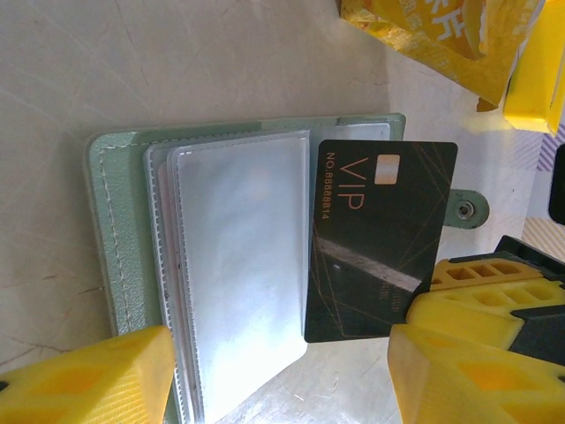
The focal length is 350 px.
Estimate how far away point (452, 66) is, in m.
0.15
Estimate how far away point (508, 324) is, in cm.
13.1
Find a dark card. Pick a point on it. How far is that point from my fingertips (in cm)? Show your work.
Where the fingertips would meet: at (280, 344), depth ≈ 9.3 cm
Dark card: at (381, 190), depth ≈ 12.9 cm
Ahead = object depth − fingertip depth = 12.9 − 9.3 = 3.6 cm
Right of the fingertips ≈ 3.8 cm
Down from the fingertips ≈ -4.4 cm
Distance = √(ahead² + right² + down²) = √(3.6² + 3.8² + (-4.4)²) = 6.8 cm
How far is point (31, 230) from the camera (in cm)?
7.9
